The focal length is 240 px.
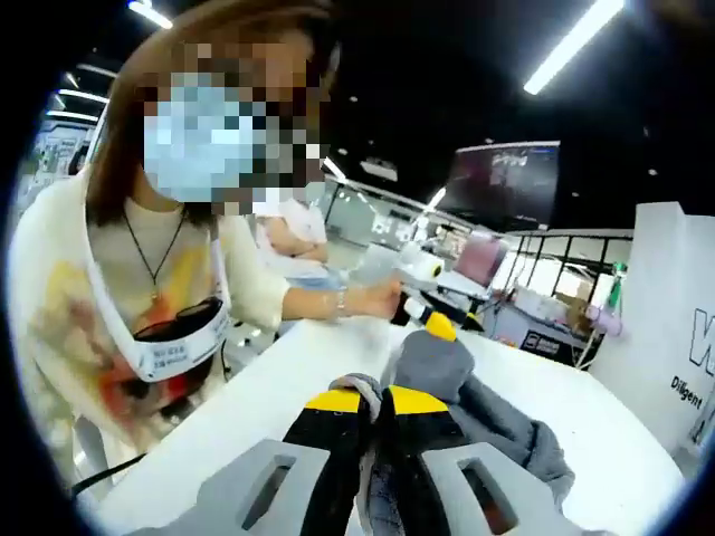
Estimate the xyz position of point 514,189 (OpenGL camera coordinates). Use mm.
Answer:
(525, 332, -708)

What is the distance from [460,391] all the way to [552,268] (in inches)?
199.76

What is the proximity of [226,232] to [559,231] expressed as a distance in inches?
219.16

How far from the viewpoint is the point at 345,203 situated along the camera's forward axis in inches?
248.46

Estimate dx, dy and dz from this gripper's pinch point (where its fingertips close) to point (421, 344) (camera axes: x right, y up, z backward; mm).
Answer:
(76, -57, -264)

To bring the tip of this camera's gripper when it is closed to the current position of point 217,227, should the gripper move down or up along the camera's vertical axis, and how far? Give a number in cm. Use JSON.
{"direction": "up", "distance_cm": 12.7}

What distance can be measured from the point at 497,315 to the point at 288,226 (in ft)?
8.15

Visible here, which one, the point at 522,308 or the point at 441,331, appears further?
the point at 522,308

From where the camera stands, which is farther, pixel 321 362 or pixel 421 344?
pixel 421 344

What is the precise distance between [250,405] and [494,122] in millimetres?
3063

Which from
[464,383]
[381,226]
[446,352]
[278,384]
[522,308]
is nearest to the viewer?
[278,384]

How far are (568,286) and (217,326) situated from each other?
4.81 metres

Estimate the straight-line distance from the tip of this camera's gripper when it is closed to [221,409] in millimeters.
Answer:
180

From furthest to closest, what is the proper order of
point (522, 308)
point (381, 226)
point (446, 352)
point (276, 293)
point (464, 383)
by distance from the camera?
point (381, 226) → point (522, 308) → point (276, 293) → point (446, 352) → point (464, 383)

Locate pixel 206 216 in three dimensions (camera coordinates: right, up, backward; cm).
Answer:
(-22.0, 8.5, -25.1)

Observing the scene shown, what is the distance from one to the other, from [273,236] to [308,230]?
0.20m

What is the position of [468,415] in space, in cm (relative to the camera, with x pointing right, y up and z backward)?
(14.0, -19.6, -27.9)

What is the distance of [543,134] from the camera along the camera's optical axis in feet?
5.58

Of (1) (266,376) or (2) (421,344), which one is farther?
(2) (421,344)

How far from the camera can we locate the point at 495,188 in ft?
2.61

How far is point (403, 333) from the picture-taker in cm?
55.7

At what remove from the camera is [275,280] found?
0.45m

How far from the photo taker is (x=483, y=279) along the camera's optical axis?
2.663 ft

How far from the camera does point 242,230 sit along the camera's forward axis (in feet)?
1.19

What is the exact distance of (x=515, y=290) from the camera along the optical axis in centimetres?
229.1

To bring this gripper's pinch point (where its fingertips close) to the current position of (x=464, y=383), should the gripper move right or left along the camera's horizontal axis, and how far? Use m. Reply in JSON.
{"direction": "right", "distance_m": 0.126}

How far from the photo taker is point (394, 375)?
0.34 metres
